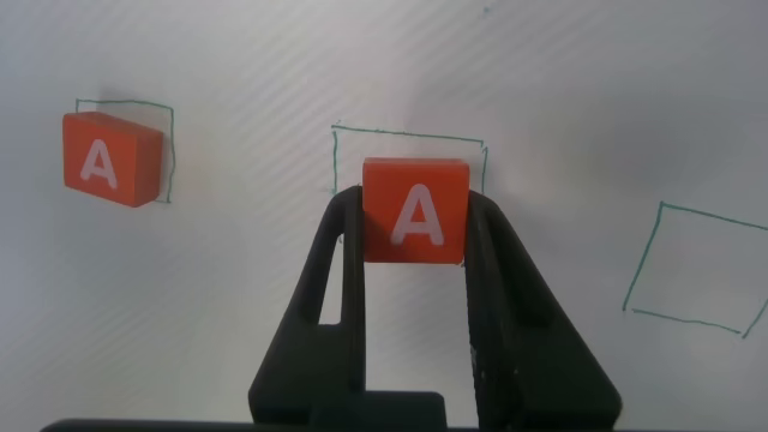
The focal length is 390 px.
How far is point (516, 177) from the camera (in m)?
0.144
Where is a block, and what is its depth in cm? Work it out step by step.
Location: (414, 187)
Endpoints: (414, 262), (416, 159)
Apparent size = √((416 - 414)² + (262 - 159)²) = 103 px
True size ≈ 3.0 cm
Depth = focal length · true size / apparent size = 390 · 3.0 / 103 = 11.4 cm
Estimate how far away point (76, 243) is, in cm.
17.9
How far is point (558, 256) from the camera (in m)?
0.152
